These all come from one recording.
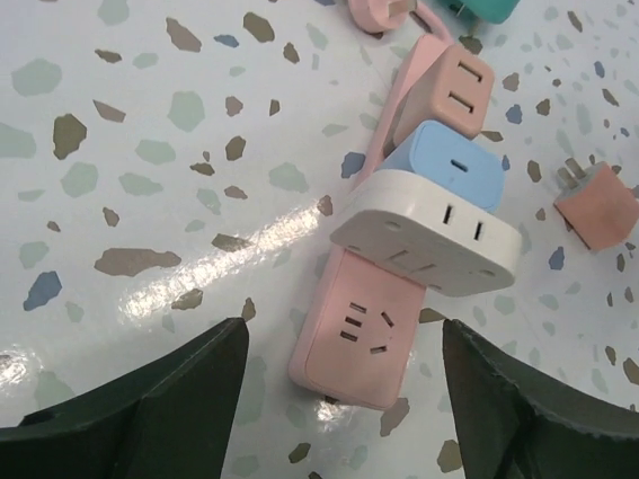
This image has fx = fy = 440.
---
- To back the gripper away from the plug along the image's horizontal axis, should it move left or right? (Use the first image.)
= left
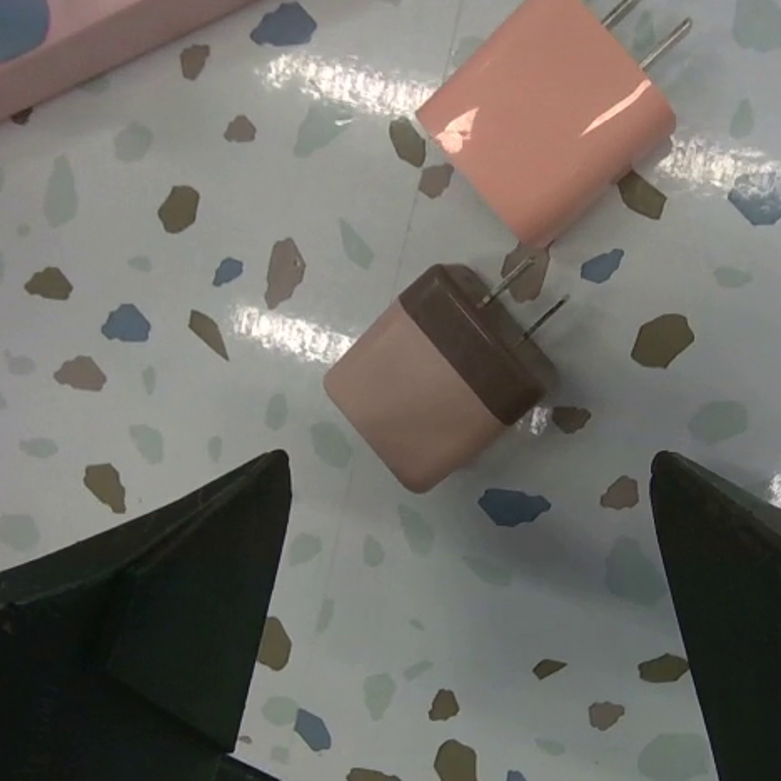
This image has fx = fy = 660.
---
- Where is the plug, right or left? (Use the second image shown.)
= right
